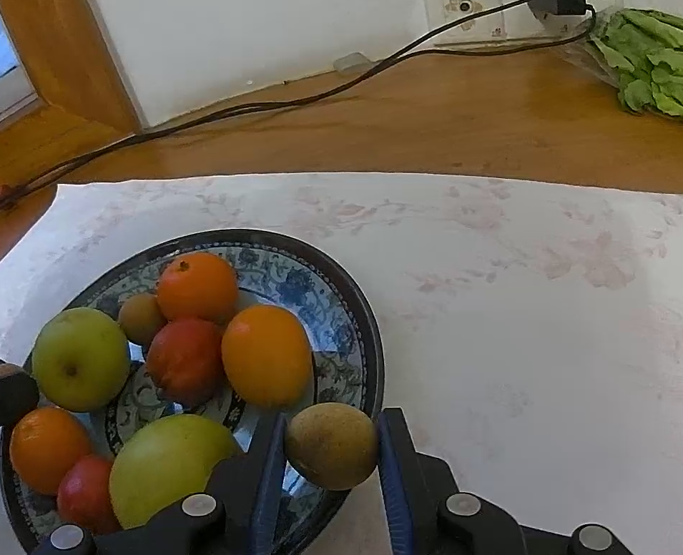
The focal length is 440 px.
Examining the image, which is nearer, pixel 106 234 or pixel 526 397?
pixel 526 397

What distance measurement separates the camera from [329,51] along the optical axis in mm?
428

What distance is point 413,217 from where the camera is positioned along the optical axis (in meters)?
0.229

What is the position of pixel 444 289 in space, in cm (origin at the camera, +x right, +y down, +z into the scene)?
(4.5, 0.5, 18.8)

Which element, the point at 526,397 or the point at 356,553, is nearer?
the point at 356,553

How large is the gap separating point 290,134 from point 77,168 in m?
0.260

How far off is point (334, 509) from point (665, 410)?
12.3 centimetres

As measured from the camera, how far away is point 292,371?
14.3 cm

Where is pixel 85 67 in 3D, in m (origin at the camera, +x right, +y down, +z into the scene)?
(-0.263, -0.224, 0.365)

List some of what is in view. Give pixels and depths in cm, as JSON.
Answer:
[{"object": "blue patterned plate", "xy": [359, 322], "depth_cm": 16.1}, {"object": "orange", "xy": [267, 355], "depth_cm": 14.2}, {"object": "wooden counter", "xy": [477, 129], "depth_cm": 29.6}, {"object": "pale flowered cloth", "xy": [584, 344], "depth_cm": 15.3}]

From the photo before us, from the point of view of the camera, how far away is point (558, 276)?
7.09 inches

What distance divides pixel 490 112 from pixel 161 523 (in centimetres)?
33.6

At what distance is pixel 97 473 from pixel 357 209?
0.185 meters

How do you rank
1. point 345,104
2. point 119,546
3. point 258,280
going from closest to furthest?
point 119,546, point 258,280, point 345,104

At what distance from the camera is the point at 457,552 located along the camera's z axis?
6.7 centimetres

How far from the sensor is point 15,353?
21.2 centimetres

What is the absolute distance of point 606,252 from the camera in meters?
0.184

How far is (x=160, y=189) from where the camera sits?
31.7 cm
